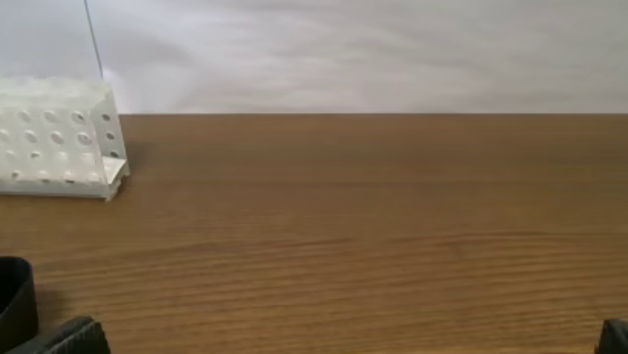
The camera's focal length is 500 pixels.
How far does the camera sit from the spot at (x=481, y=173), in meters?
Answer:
0.505
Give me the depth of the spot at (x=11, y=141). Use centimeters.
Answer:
44.2
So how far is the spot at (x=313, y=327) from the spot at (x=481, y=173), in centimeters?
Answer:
26.8
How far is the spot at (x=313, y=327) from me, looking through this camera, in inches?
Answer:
12.9
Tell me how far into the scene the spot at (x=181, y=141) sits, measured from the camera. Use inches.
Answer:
22.0
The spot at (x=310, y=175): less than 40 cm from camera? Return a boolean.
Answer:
False
